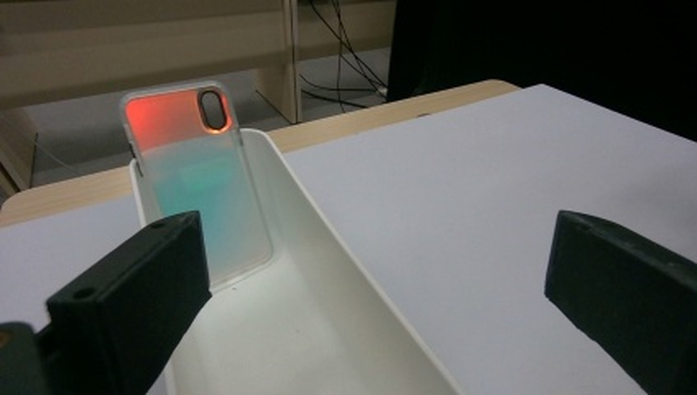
### what is distance of the phone case to the camera
Roughly is fine. Tell me briefly. (Use NOT_FOUND if it's out of view.)
Roughly 269 mm from the viewpoint.

### depth from camera for the surface at column 632, row 198
Roughly is fine. Tell me briefly.
385 mm, roughly.

### How much larger is the depth of the surface at column 577, row 361 than that of the surface at column 22, row 357? Roughly is fine. Tell me briefly.
The surface at column 577, row 361 sits 192 mm further back.

### Compute the depth of the bin at column 346, row 272 in camera coordinates. Roughly is fine. Tell me briefly. (Use NOT_FOUND if it's out of view.)
Roughly 192 mm from the viewpoint.

